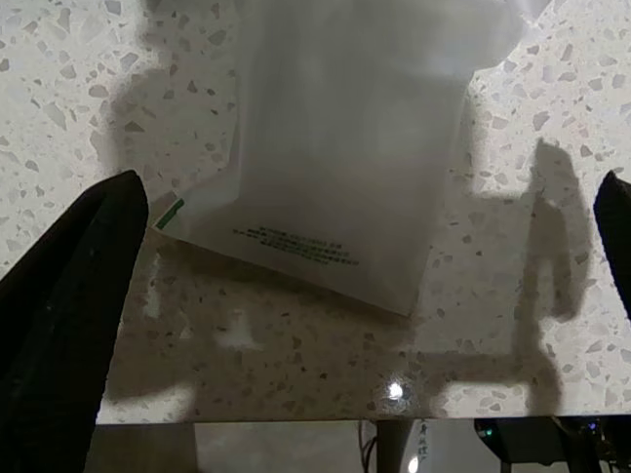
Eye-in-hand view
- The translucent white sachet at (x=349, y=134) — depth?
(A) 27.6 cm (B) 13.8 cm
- B
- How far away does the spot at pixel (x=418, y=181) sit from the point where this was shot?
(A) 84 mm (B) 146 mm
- B
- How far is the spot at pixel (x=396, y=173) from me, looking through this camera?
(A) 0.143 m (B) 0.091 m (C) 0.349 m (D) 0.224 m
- A
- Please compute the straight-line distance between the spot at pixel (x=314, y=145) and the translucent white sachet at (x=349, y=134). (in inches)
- 0.3 in
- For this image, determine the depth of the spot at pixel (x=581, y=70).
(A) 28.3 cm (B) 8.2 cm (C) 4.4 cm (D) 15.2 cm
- D
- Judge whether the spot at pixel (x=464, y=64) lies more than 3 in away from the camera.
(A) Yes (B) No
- A
